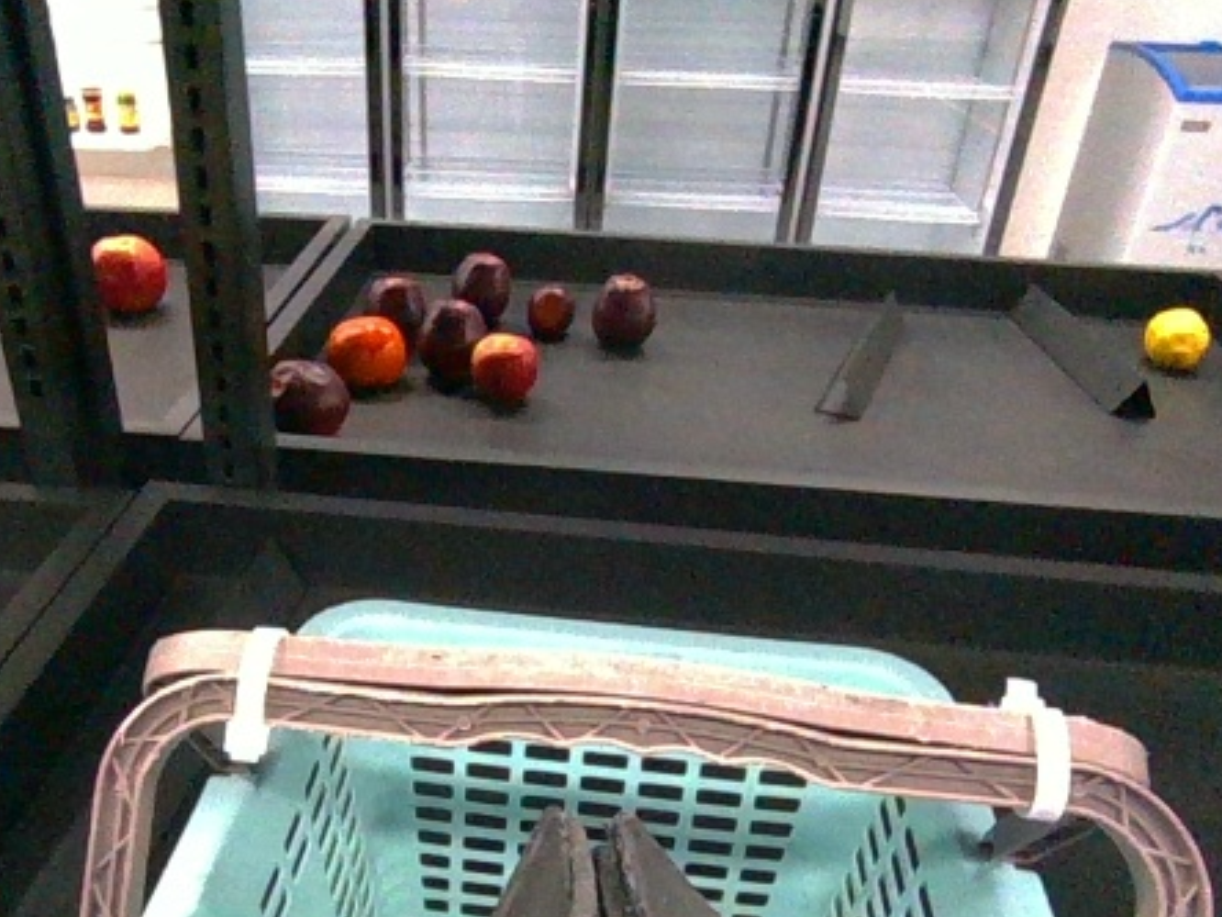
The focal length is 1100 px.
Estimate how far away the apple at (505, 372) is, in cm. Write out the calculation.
True size ≈ 7.6 cm
Opposite edges: (505, 334), (505, 403)
Apparent size = 403 - 334 = 69 px
Distance from the camera = focal length * true size / apparent size = 1100 * 7.6 / 69 = 121.2 cm
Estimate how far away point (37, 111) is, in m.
0.74
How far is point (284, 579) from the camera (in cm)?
84.1
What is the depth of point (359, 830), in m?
0.51
